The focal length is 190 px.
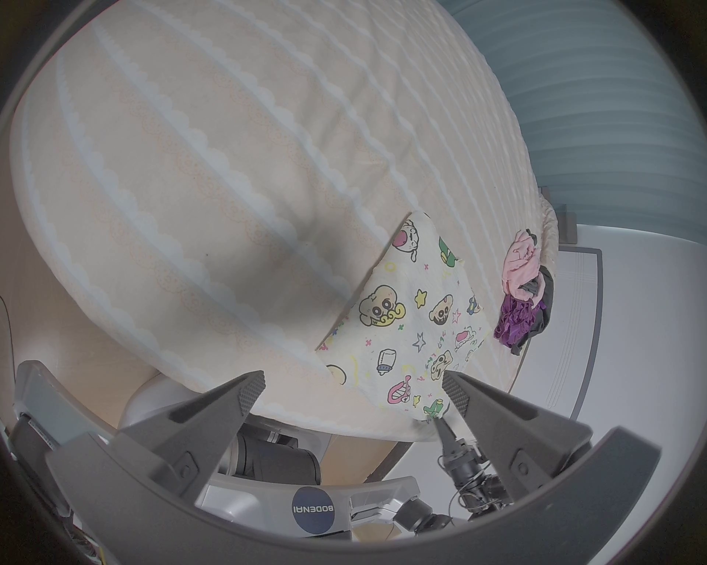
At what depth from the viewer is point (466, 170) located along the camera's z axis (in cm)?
30.7

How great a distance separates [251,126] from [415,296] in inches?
9.32

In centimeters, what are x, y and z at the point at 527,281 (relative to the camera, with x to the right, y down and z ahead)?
(54.0, -0.3, 46.0)

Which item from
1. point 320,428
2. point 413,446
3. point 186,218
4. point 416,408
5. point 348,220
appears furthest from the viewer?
point 413,446

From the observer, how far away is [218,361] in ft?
0.466

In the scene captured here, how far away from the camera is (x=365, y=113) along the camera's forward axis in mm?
185

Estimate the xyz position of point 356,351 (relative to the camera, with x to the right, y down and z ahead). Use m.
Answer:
(0.003, 0.067, 0.181)

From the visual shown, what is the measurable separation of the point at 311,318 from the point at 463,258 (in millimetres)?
293

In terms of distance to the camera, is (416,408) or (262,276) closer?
(262,276)

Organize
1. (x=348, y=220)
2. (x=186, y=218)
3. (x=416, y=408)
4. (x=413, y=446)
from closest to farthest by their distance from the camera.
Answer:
(x=186, y=218) → (x=348, y=220) → (x=416, y=408) → (x=413, y=446)

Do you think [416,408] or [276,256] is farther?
[416,408]

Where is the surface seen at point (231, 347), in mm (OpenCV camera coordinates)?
(-108, 58, 147)

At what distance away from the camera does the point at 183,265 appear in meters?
0.120

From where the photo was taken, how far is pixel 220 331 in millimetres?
141

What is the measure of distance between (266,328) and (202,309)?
0.058 m

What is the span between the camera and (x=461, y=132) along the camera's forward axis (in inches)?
11.60

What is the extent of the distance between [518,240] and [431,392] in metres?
0.595

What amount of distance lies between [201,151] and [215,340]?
0.162 m

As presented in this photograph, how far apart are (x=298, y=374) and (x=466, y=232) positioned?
14.13 inches

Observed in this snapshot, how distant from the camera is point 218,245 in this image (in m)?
0.134

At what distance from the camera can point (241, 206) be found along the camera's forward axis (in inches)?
5.48

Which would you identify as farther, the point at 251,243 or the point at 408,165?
the point at 408,165

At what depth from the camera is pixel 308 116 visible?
0.153 metres
